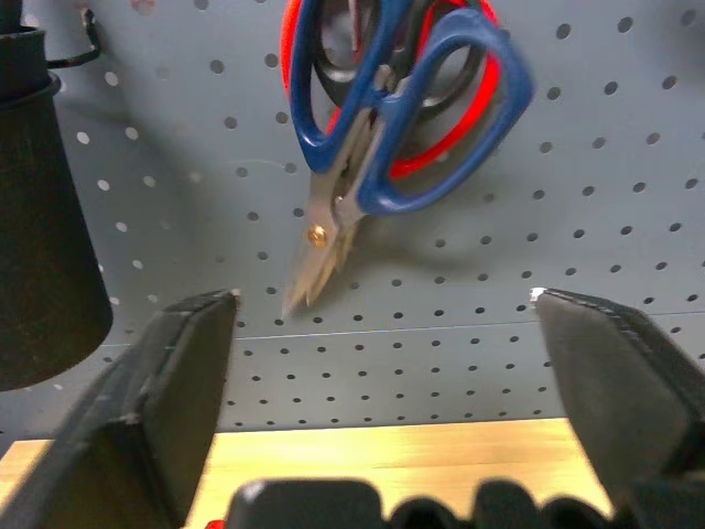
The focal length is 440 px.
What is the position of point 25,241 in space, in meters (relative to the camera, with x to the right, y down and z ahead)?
(-0.115, -0.009, 0.150)

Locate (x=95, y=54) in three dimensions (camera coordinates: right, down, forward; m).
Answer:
(-0.111, -0.091, 0.183)

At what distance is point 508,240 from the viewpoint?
234 mm

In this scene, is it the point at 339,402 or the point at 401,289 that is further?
the point at 339,402

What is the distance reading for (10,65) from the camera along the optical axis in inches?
5.19

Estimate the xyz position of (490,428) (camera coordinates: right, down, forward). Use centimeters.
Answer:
(9.8, 11.5, 30.9)

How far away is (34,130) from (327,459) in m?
0.26

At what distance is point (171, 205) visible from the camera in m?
0.23

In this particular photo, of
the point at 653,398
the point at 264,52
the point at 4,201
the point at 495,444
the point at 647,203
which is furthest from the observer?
the point at 495,444

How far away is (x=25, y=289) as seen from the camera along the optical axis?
15.6 centimetres

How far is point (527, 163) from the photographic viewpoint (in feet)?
0.69

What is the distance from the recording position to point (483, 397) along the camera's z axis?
310 mm

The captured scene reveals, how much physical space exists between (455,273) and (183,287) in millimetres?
159

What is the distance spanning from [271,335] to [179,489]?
215mm

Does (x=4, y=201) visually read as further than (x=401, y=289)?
No

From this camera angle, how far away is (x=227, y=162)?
211mm

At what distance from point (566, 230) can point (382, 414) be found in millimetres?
183

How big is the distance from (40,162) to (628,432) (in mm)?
182

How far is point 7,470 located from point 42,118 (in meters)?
0.32

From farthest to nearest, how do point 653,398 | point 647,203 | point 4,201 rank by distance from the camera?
1. point 647,203
2. point 4,201
3. point 653,398

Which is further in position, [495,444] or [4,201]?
[495,444]

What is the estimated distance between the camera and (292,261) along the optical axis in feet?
0.80

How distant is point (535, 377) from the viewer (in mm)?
298
